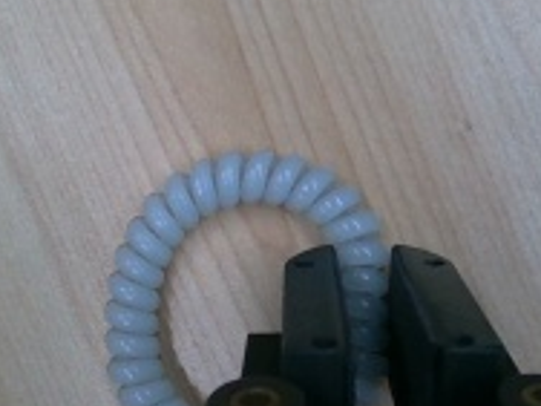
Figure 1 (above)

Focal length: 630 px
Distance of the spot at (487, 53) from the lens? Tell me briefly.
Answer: Approximately 11.0 centimetres.
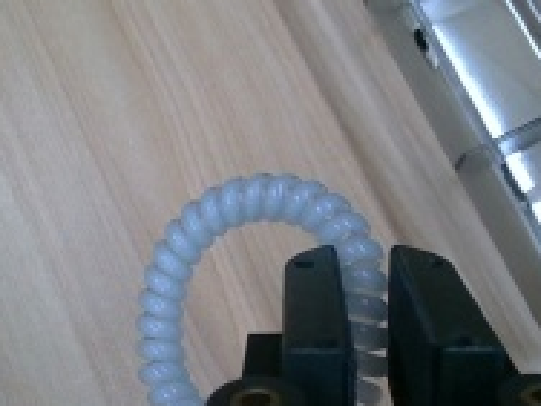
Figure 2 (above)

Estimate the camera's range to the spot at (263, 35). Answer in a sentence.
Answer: The camera is 20.8 centimetres from the spot at (263, 35).
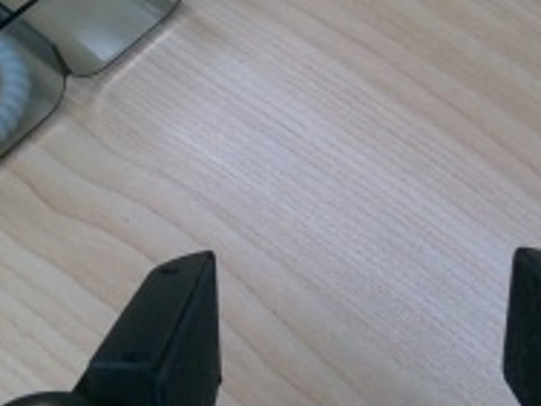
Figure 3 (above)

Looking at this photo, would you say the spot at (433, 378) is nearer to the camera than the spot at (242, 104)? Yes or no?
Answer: yes
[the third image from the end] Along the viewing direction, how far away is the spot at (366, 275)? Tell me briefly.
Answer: Roughly 9.1 centimetres from the viewpoint.
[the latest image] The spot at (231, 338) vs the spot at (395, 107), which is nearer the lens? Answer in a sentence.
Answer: The nearer one is the spot at (231, 338).
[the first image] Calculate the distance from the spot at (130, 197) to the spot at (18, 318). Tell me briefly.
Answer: ~3.0 centimetres
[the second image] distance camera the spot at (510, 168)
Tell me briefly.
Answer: 19.2 centimetres or so.
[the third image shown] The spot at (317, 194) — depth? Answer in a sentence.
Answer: The depth is 21.3 centimetres.
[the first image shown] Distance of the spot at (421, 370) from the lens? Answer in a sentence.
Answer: Its depth is about 7.2 centimetres.
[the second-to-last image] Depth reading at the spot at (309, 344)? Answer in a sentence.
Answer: The spot at (309, 344) sits about 7.2 centimetres away.
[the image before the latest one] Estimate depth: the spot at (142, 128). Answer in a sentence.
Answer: The camera is 20.3 centimetres from the spot at (142, 128).
